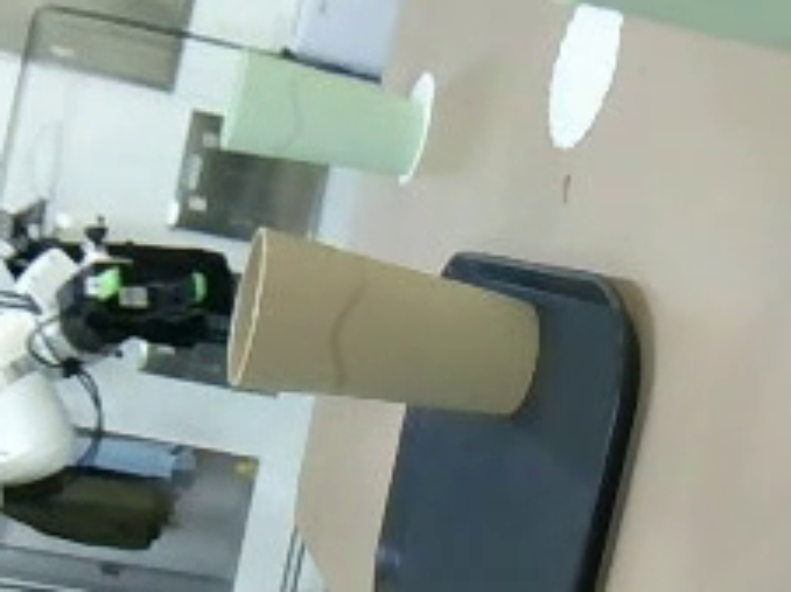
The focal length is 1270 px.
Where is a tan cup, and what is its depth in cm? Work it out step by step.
Pixel: (330, 320)
Opposite edges: (240, 304), (528, 377)
Size in the image = sqrt((528 - 240)^2 + (377 - 304)^2) = 297 px
Actual size: about 16.1 cm
Distance from the camera = focal length * actual size / size in the image = 1270 * 16.1 / 297 = 68.8 cm
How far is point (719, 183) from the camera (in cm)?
52.8
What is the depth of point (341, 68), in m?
4.275
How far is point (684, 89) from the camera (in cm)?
57.9
